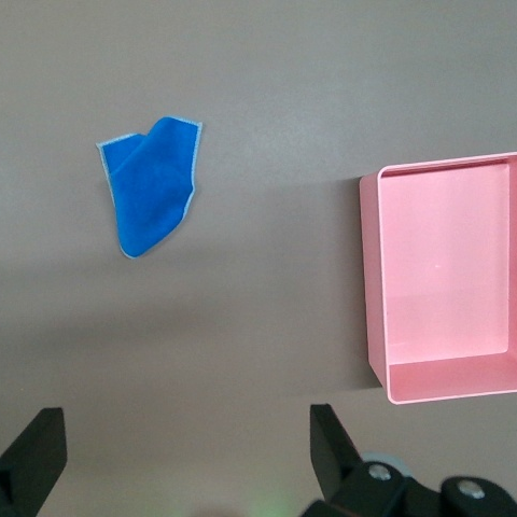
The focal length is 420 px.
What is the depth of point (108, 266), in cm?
64.8
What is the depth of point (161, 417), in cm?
69.1
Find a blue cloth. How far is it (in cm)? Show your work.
Pixel: (148, 167)
Opposite edges: (112, 196), (194, 177)
Size in pixels = sqrt((194 - 112)^2 + (196 - 177)^2) = 84 px
True size ≈ 12.5 cm
Distance = focal length * true size / size in pixels = 420 * 12.5 / 84 = 62.5 cm
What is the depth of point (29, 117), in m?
0.61
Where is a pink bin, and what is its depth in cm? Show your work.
Pixel: (462, 232)
Opposite edges: (458, 159), (471, 396)
Size in pixels = sqrt((471 - 458)^2 + (396 - 159)^2) = 237 px
True size ≈ 33.5 cm
Distance = focal length * true size / size in pixels = 420 * 33.5 / 237 = 59.4 cm
